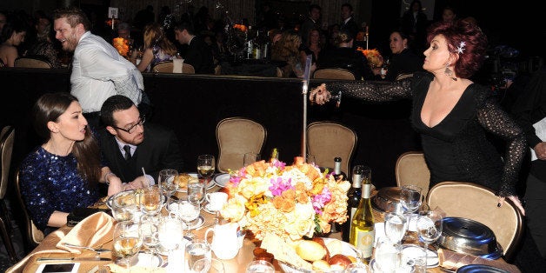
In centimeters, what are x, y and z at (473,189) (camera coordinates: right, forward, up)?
(110, 240, -29)

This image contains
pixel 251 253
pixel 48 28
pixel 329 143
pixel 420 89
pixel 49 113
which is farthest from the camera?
pixel 48 28

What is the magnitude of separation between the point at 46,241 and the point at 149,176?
97 centimetres

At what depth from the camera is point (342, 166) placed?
3635 millimetres

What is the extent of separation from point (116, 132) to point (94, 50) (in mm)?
985

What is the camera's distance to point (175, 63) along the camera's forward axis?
5625mm

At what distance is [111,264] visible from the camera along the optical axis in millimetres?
1583

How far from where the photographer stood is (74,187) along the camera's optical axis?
2.52 metres

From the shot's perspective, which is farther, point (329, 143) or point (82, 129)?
point (329, 143)

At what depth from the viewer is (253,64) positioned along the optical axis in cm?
495

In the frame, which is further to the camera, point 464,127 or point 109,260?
point 464,127

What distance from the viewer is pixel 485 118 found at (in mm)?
2527

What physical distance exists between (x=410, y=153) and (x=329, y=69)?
7.86 feet

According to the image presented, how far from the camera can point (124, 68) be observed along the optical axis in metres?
3.54

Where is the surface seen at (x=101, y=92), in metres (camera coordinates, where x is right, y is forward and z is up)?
(-1.42, 3.62, 0.36)

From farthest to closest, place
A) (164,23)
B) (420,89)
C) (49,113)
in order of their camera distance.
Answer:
(164,23)
(420,89)
(49,113)

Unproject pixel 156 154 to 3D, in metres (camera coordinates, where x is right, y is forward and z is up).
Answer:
(-0.82, 3.06, -0.12)

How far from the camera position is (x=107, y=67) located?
11.5 feet

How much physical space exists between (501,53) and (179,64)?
4.73 m

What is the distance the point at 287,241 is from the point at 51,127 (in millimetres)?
1601

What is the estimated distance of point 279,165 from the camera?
1.67 m

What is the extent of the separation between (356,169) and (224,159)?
77.8 inches

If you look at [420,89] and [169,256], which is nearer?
[169,256]
